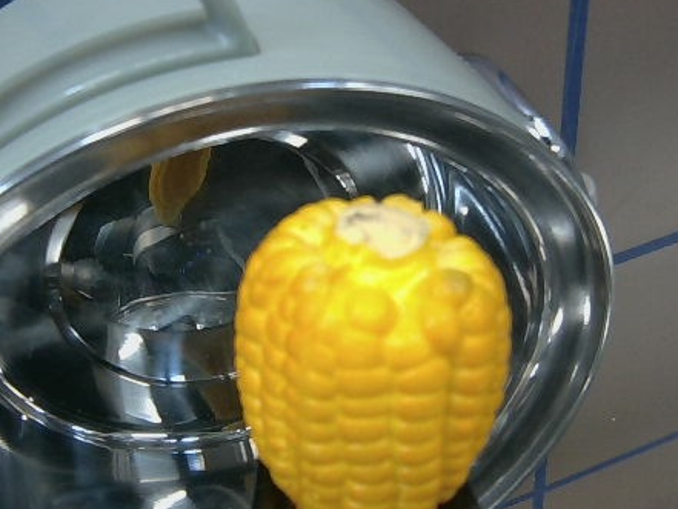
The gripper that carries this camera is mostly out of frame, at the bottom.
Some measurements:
Determine the vertical component, in the gripper camera image, of the corn at column 375, row 312's offset from the gripper's pointing line. Use cm. Answer in JSON. Positive means up.
=> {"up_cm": 5.2}
